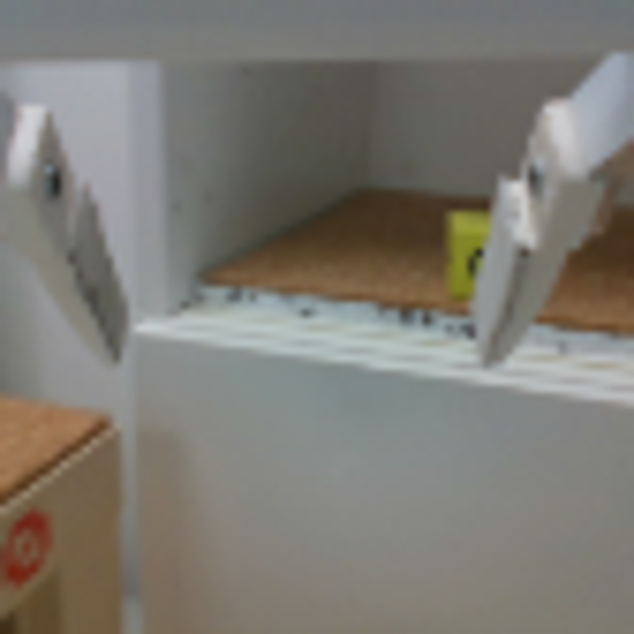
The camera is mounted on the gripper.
Identify the one closer to the camera: pixel 562,479 or pixel 464,154. Answer in a sentence. Answer: Of pixel 562,479 and pixel 464,154, nearest the camera position is pixel 562,479.
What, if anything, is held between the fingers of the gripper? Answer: Nothing is held between the gripper's fingers.
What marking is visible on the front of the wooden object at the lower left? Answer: A red circular marking
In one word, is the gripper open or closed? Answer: Open
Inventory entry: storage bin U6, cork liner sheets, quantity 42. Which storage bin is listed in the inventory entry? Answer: The storage bin listed is U6.
